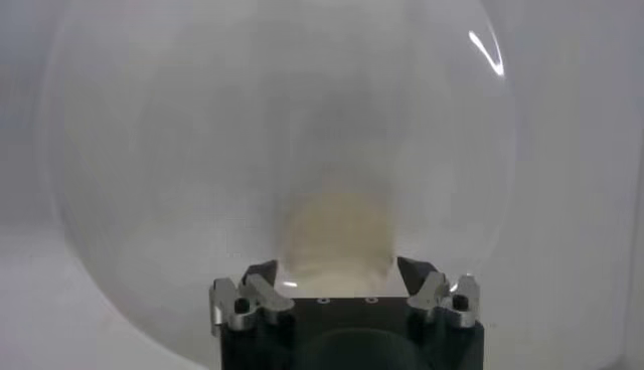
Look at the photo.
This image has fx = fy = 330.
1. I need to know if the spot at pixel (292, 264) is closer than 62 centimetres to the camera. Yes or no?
Yes.
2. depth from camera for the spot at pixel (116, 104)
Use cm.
18.7 centimetres.
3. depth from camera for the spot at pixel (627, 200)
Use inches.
13.9 inches.
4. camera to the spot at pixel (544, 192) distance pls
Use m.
0.314 metres.
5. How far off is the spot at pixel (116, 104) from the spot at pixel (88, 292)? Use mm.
117 millimetres.
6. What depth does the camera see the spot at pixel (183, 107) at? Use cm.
20.3 centimetres.
